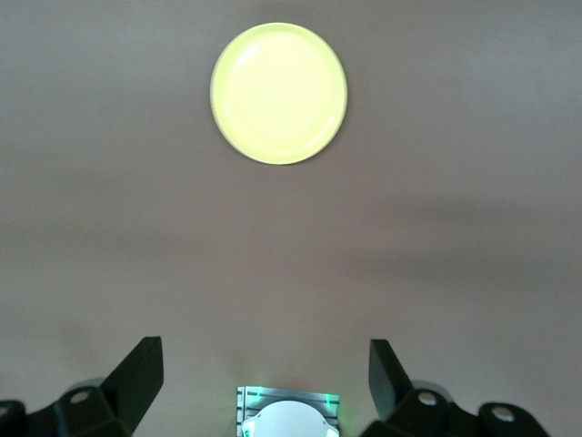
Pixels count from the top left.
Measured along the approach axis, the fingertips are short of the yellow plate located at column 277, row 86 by 34.9 cm.
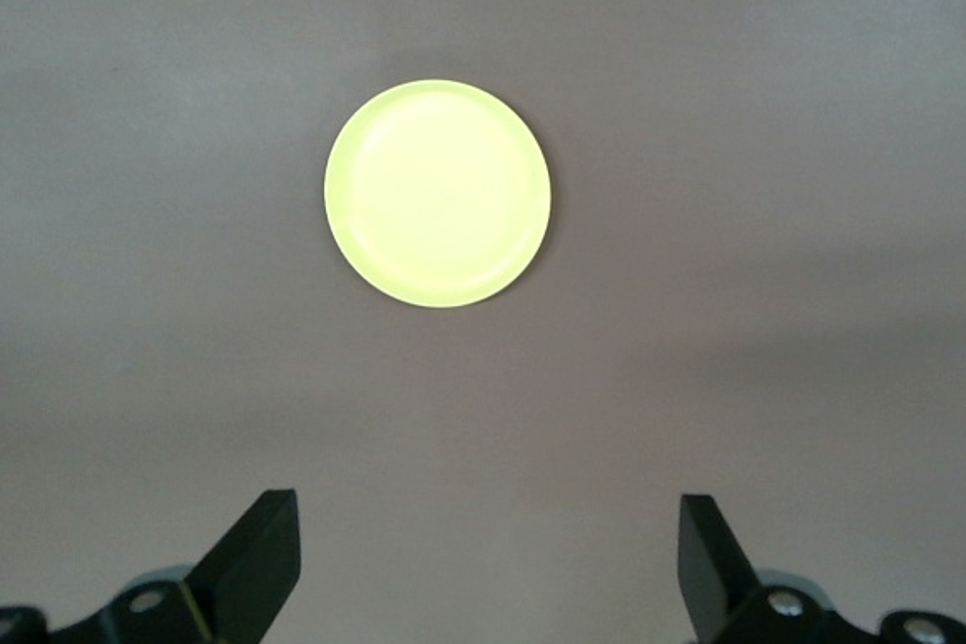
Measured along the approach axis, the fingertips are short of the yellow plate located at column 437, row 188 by 38.4 cm.
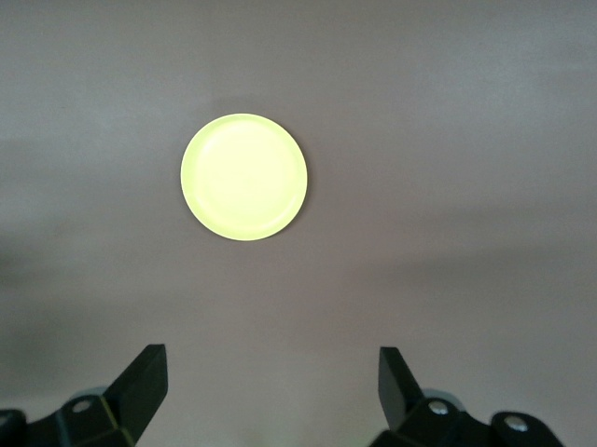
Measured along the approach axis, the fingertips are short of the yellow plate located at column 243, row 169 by 38.3 cm.
